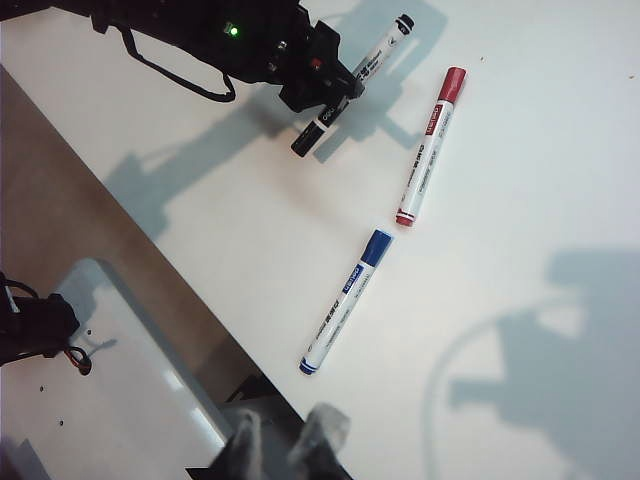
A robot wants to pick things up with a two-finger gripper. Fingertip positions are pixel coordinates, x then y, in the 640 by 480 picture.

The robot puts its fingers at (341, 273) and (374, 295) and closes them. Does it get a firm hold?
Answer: Yes

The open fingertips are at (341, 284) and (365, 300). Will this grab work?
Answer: Yes

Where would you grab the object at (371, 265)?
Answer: [[330, 292], [363, 314]]

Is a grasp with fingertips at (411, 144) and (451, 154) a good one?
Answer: Yes

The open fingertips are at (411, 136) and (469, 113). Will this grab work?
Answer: Yes

